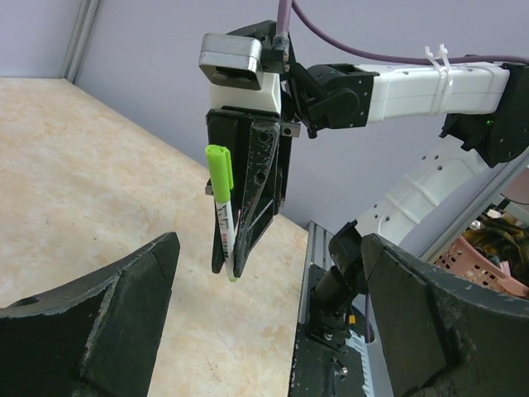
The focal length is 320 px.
**What's the left-right separation from the fingertips to the green cap, in centimeters? Roughly is fine. Spell it out.**
Left by three centimetres

**How much do the fingers need to go left or right to get in line with the slim white pen barrel, in centimeters? Roughly is fine. Spell it out.**
Left by three centimetres

**What is the projected distance from the fingertips to the green cap along the approach direction, in centimeters? Roughly is fine. Spell it out.**
Six centimetres

**How far forward until the jaws are level with the slim white pen barrel, in centimeters? Roughly is fine. Spell it out.**
Five centimetres

